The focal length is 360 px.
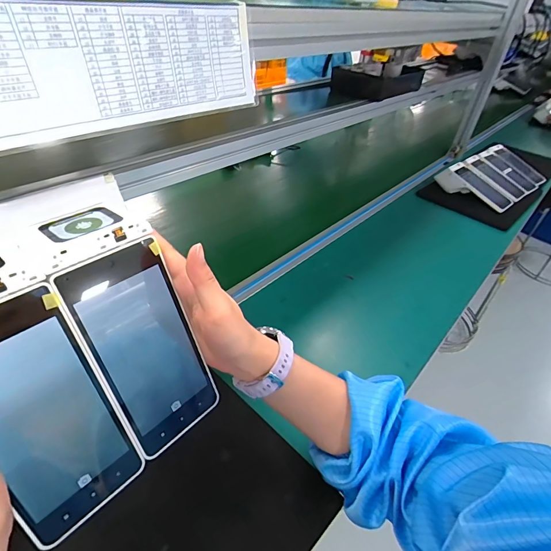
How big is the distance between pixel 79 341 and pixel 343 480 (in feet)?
0.89

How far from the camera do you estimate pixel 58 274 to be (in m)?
0.24

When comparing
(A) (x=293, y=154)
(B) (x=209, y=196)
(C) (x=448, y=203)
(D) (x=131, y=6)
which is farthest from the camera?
(A) (x=293, y=154)

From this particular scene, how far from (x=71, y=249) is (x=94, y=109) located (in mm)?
163

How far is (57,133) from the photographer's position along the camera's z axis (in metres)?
0.32

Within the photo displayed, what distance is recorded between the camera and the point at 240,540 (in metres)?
0.36

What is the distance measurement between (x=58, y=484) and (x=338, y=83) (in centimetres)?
103.1

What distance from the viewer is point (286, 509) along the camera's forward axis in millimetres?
385

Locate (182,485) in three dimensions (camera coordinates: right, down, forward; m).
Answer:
(-0.101, 0.230, 0.390)

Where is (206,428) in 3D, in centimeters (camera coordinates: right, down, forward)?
(-8.4, 18.7, 43.5)

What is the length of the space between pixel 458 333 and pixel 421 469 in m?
1.47

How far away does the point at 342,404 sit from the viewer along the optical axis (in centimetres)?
33.3

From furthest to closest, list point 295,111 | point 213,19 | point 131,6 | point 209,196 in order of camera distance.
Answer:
point 295,111
point 209,196
point 213,19
point 131,6

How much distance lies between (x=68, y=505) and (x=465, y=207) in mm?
1065

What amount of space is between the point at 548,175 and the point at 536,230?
1.31 meters

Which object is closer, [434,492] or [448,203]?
[434,492]

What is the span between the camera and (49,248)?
0.24 m

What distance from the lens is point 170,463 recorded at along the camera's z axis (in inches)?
15.80

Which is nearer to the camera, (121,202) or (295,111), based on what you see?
(121,202)

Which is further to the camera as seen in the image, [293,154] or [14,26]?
[293,154]

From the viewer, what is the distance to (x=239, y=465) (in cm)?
41.5

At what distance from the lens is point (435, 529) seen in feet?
0.96

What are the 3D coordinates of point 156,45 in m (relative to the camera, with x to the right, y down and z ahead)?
(-0.117, -0.227, 0.352)
